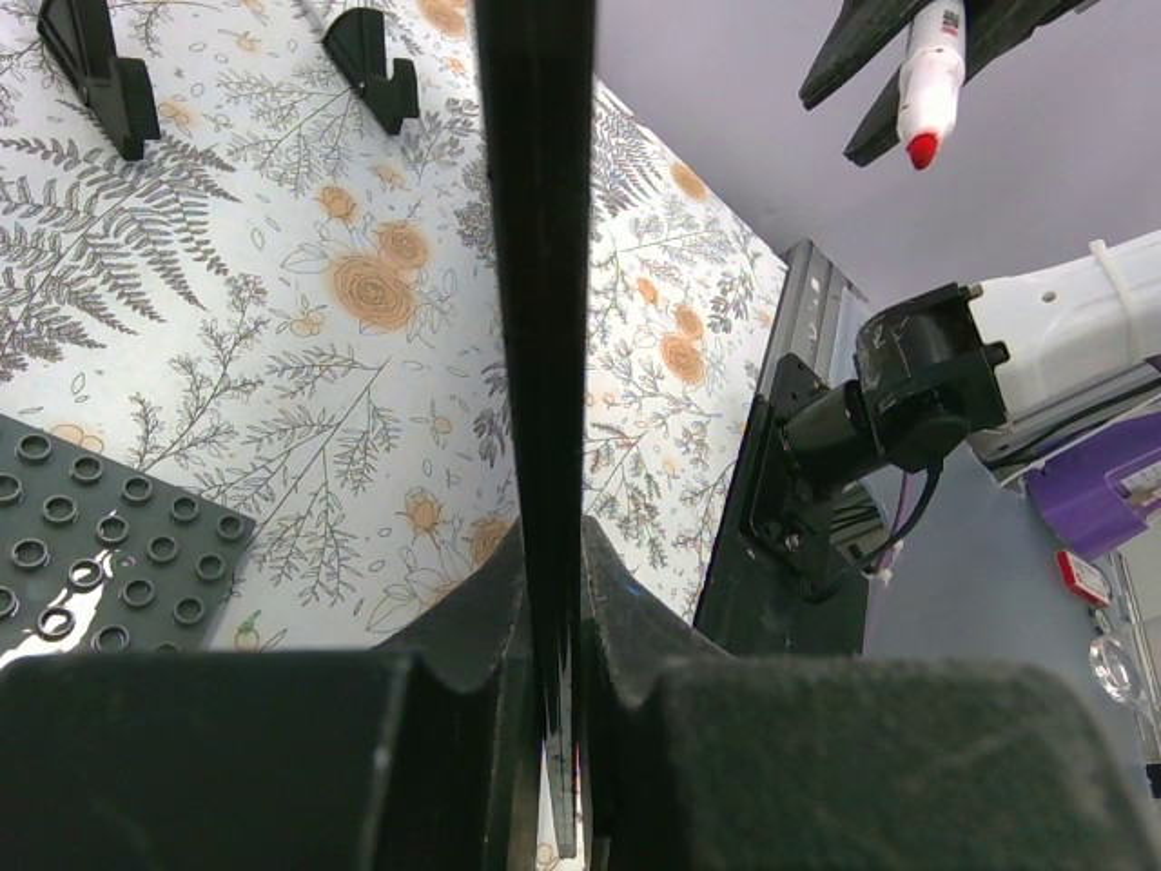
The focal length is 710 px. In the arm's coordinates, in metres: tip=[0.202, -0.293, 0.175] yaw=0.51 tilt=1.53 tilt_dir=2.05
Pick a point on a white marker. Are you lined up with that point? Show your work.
White marker: at (933, 68)
Spot straight below the gripper: (317, 705)
Offset right in the picture ≈ 0.005 m
Offset up in the picture ≈ 0.040 m
Picture right, in the arm's axes = (cos(yaw), sin(yaw)) = (cos(0.51), sin(0.51)) = (0.873, 0.488)
Picture up, in the arm's axes = (-sin(yaw), cos(yaw)) = (-0.488, 0.873)
Move = offset right × picture right + offset up × picture up = 0.005 × (0.873, 0.488) + 0.040 × (-0.488, 0.873) = (-0.015, 0.037) m
New position = tip + move = (0.202, -0.293) + (-0.015, 0.037) = (0.187, -0.256) m
Distance to move = √((-0.015)² + 0.037²) = 0.040 m
Lined up (within 0.02 m)? 0.040 ≥ 0.02, so no
